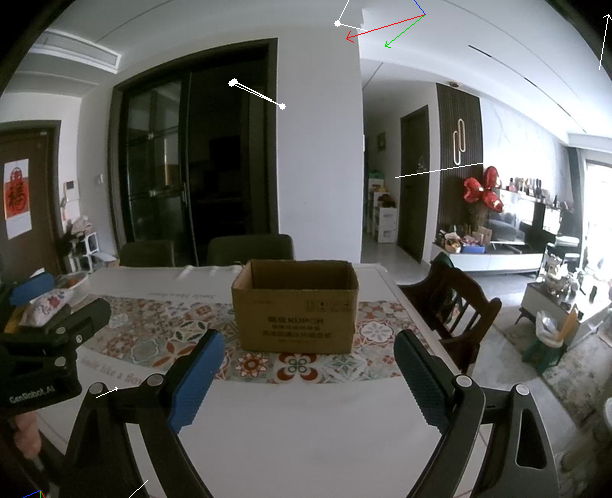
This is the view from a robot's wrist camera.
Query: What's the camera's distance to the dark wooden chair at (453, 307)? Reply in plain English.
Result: I'd say 0.66 metres.
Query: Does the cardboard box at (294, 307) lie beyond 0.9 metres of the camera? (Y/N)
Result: N
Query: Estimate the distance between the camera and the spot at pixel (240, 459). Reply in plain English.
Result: The depth is 0.23 metres.
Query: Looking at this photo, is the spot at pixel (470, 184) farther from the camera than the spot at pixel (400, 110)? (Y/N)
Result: N
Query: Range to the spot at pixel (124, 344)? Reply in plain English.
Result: Close to 0.43 metres.
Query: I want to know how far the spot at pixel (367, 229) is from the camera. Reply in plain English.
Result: The depth is 4.10 metres.
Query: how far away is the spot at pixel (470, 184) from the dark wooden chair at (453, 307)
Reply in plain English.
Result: I'd say 2.25 metres.
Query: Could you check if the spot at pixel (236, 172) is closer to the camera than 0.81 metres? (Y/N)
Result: N
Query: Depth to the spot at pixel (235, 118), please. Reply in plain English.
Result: 1.50 metres, roughly.
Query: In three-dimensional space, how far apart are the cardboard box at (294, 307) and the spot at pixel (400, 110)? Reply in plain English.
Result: It comes to 3.78 metres.
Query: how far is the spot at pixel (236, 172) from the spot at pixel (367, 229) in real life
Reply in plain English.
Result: They're about 2.92 metres apart.
